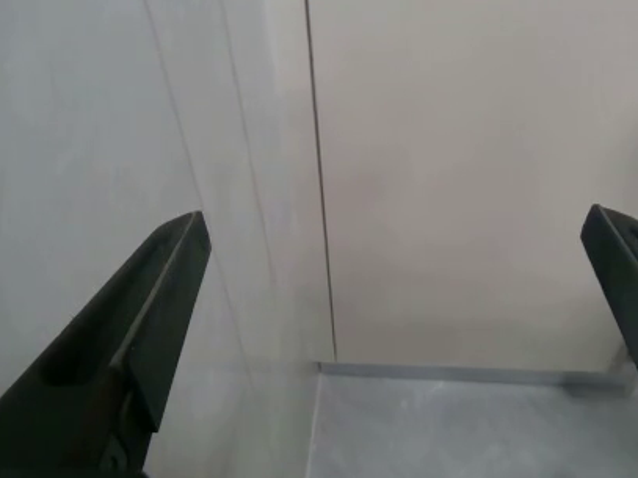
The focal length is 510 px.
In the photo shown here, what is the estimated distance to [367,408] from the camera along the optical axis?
0.772m

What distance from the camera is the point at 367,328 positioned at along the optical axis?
68.1 centimetres

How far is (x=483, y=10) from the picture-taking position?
39.9 centimetres

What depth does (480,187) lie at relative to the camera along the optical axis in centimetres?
51.0

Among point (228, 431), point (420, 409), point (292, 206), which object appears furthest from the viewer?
point (420, 409)

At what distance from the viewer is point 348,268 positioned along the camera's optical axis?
609 mm

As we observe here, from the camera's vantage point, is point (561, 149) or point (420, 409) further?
point (420, 409)

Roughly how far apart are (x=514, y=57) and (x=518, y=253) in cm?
22.8

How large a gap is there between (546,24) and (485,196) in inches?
6.89

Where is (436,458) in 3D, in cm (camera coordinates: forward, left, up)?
(71.3, -16.9, -31.5)

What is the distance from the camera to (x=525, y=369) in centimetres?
69.8

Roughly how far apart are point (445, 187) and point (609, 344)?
0.347m

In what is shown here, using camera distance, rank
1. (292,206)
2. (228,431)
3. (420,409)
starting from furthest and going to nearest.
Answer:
(420,409) → (292,206) → (228,431)

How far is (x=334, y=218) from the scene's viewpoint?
22.03 inches

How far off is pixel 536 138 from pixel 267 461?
15.95 inches

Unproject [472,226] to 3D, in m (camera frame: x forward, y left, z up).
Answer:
(0.545, -0.167, 0.014)

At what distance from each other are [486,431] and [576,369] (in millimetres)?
159

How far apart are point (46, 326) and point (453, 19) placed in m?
0.364

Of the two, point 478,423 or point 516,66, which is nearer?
point 516,66

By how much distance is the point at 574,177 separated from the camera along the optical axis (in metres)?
0.488

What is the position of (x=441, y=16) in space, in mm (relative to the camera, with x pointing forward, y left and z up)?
(407, -99, 179)

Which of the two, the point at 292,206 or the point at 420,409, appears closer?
the point at 292,206

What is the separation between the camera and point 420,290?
2.035 ft
